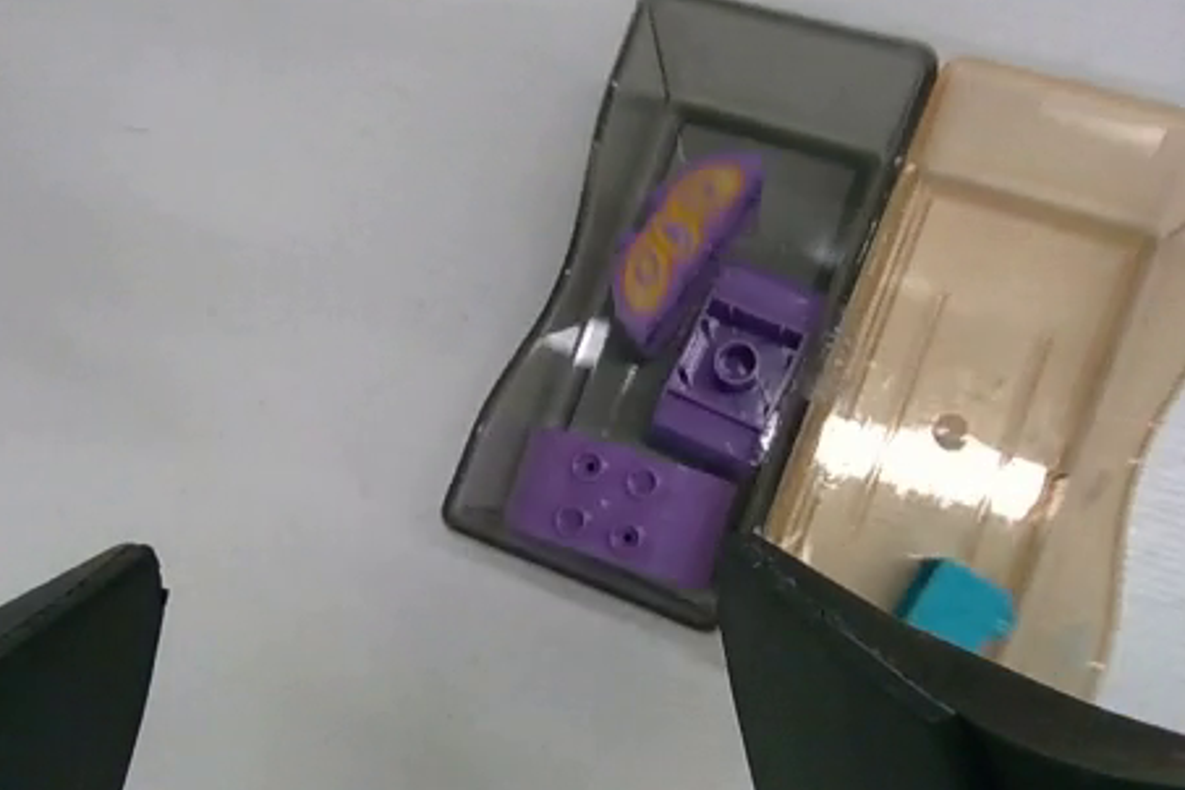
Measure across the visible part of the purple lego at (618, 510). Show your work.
True size: about 3.2 cm
Endpoints: (601, 559), (639, 451)
Size in the image = sqrt((639 - 601)^2 + (559 - 451)^2) = 114 px
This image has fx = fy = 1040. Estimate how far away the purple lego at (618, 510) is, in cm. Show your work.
Distance from the camera = focal length * true size / size in the image = 1040 * 3.2 / 114 = 29.2 cm
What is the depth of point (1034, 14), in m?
0.32
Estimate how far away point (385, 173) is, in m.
0.37
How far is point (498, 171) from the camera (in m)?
0.36
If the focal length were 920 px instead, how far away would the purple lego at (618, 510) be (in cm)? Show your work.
Distance from the camera = focal length * true size / size in the image = 920 * 3.2 / 114 = 25.8 cm
